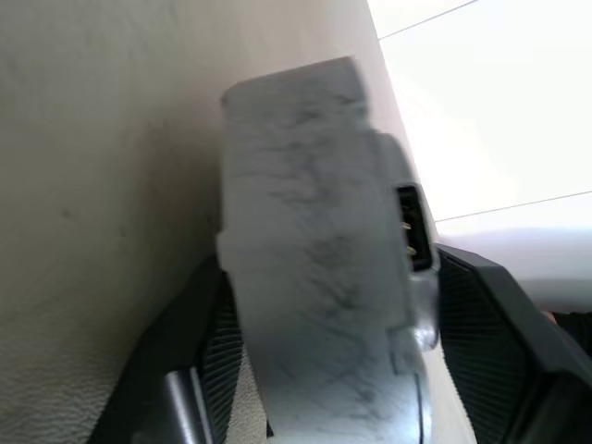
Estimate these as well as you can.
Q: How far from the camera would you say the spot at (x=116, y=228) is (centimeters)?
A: 7.2 centimeters from the camera.
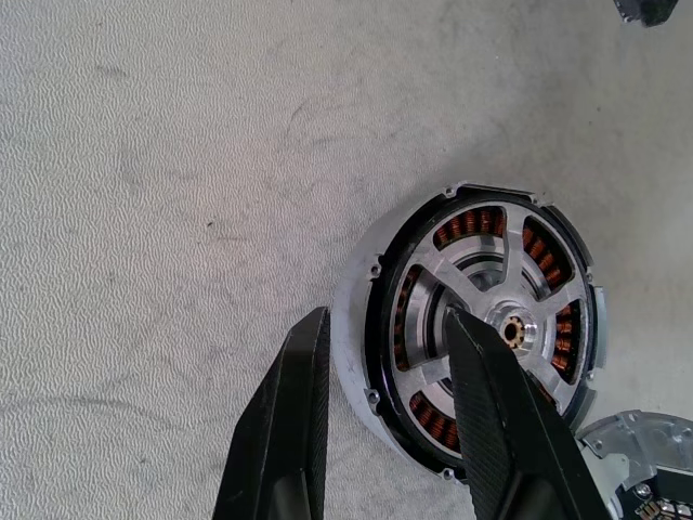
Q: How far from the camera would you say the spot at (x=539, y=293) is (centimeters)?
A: 13.5 centimeters from the camera.
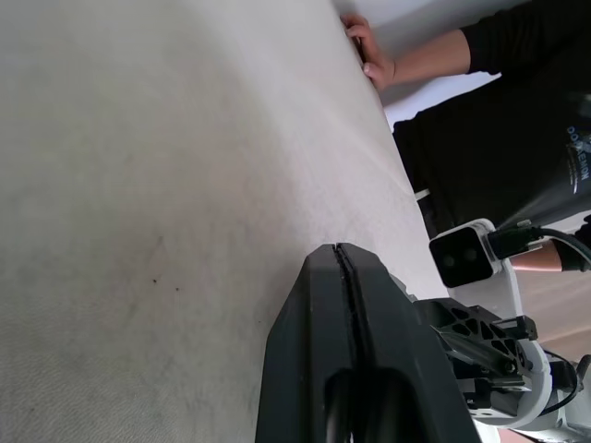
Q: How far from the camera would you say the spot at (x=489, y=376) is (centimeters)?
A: 17.5 centimeters from the camera.
